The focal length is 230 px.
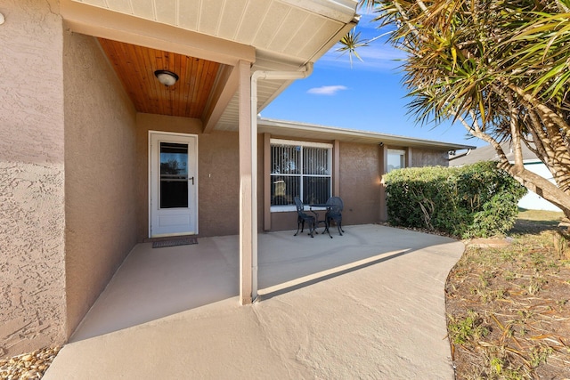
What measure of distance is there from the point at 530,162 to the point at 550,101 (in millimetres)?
14883

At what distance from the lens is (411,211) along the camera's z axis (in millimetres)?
6844

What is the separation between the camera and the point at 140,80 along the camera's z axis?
11.2ft

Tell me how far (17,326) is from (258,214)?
471 cm

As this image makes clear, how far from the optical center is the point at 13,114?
1.63m

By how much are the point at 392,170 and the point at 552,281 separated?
527cm

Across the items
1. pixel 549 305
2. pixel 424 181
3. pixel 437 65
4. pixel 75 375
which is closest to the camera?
pixel 75 375

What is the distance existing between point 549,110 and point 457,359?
3.59 meters

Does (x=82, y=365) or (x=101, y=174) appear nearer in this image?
(x=82, y=365)

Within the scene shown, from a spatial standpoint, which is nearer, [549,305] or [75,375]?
[75,375]

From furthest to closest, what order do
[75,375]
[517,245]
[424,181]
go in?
[424,181] → [517,245] → [75,375]

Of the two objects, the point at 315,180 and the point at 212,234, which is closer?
the point at 212,234

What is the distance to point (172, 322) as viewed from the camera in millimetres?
2082

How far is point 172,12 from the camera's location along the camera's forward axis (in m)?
1.91

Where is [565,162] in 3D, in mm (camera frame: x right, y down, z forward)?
(4105, -405, 3393)

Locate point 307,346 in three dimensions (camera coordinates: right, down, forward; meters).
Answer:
(0.18, 1.22, 1.80)

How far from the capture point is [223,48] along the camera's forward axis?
90.4 inches

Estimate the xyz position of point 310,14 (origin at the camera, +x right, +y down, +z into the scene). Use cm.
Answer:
(22, -151, 199)

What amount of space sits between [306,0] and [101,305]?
3439 millimetres

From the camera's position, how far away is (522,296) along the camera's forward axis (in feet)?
8.43

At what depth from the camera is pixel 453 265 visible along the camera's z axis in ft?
11.8

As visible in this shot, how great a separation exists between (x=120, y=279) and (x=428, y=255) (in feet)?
15.8

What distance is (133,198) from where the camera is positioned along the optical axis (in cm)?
447
